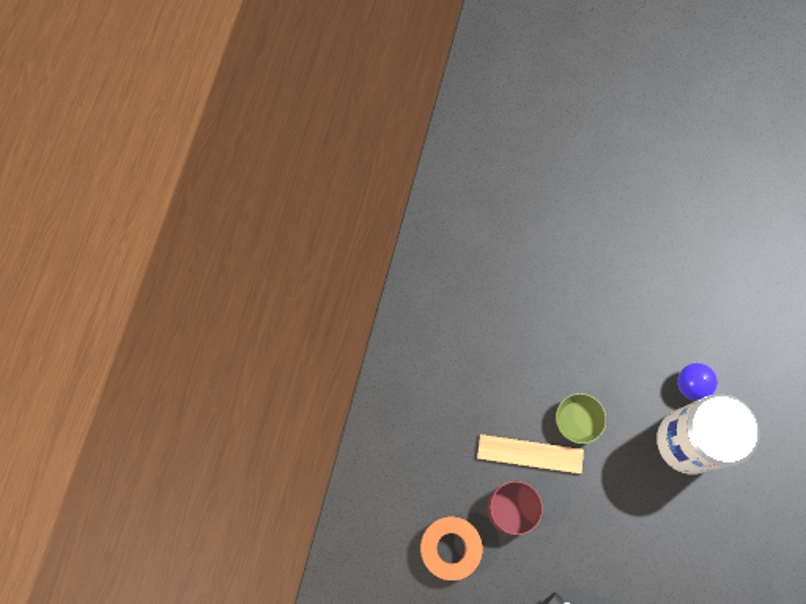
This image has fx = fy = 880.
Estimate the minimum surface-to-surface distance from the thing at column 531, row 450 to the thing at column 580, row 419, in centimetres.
0.8 centimetres
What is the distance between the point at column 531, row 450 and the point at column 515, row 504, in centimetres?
6.2 centimetres
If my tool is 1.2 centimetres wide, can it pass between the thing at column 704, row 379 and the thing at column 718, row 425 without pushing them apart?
no
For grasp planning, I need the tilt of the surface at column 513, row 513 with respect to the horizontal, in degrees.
0°
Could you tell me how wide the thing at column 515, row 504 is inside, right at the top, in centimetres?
5.4 centimetres
